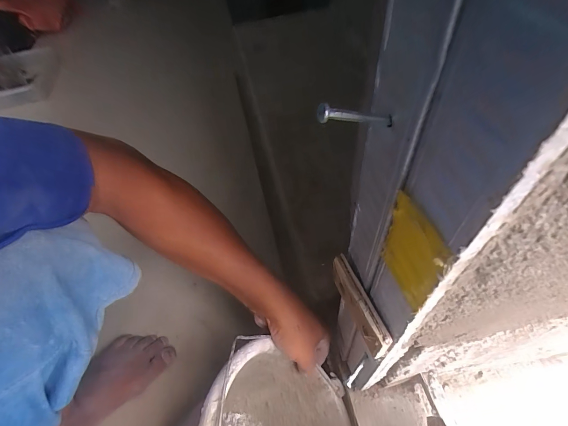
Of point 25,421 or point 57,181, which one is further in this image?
point 25,421

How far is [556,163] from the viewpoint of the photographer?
0.069 m

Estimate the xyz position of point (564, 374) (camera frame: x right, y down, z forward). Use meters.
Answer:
(0.489, 0.281, 0.540)

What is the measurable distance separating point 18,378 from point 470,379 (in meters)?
0.458

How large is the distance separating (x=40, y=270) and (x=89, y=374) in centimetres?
33.4

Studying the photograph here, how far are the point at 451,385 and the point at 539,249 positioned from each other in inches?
13.96

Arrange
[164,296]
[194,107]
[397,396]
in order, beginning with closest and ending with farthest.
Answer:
1. [397,396]
2. [164,296]
3. [194,107]

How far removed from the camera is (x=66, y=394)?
10.64 inches

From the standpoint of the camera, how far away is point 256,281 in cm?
32.9

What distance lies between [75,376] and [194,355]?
26.3cm

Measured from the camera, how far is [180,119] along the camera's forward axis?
4.940 feet

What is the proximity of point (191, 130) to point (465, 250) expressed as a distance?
1.573 m

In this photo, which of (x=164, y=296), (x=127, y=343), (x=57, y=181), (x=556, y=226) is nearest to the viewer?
(x=556, y=226)

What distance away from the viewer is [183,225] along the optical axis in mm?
302

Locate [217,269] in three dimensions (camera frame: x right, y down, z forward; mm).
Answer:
(-70, 59, 321)

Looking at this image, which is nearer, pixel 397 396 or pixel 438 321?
pixel 438 321

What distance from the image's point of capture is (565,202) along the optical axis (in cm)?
8.7

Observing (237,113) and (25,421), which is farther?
(237,113)

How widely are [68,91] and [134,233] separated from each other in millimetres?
1126

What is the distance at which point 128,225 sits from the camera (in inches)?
11.46

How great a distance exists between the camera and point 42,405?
0.254 metres

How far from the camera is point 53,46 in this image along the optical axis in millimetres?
1167

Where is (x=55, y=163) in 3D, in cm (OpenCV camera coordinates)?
(-16.7, -3.6, 22.1)
